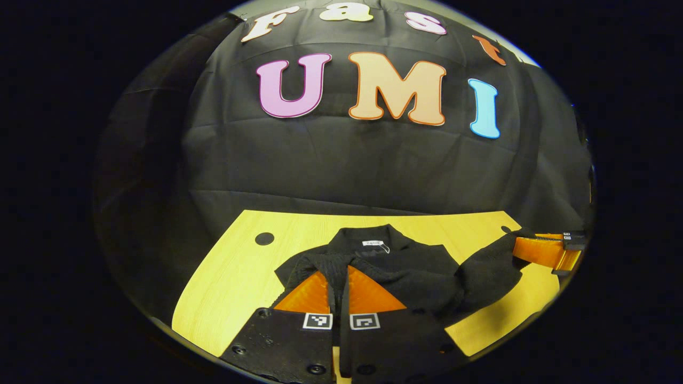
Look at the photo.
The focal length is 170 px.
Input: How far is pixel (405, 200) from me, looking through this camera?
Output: Around 23.8in.
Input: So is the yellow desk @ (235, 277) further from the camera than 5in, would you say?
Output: Yes.
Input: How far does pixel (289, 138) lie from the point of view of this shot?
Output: Around 21.5in.
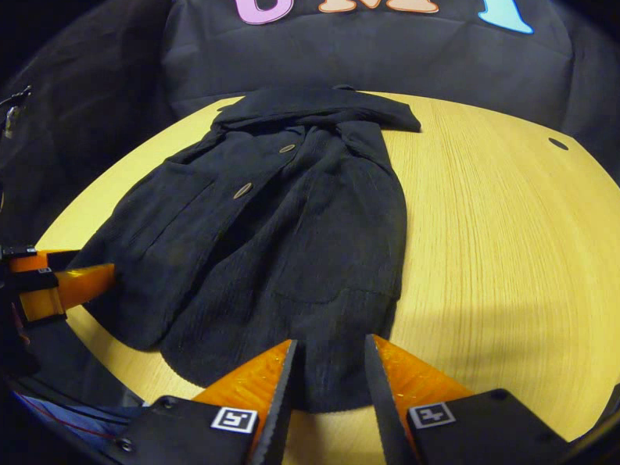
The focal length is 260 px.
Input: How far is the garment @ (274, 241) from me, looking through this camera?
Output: Around 7.6in.
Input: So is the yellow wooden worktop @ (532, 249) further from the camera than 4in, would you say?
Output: Yes.
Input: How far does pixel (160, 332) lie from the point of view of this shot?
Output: Around 5.9in.
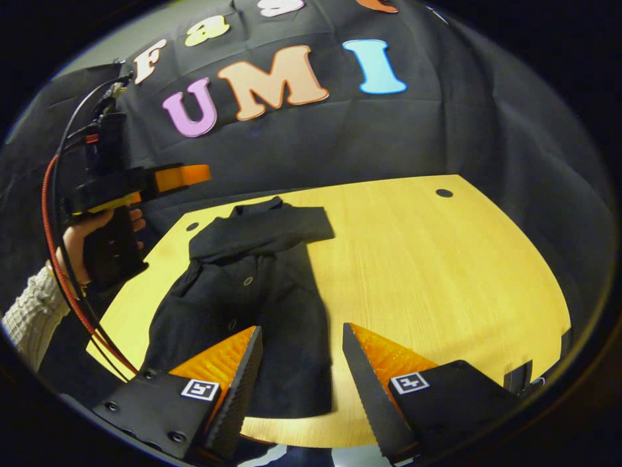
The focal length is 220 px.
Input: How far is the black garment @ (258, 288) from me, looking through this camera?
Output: Around 13.8in.
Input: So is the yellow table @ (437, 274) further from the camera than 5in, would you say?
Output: Yes.
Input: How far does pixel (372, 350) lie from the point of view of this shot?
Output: Around 4.0in.
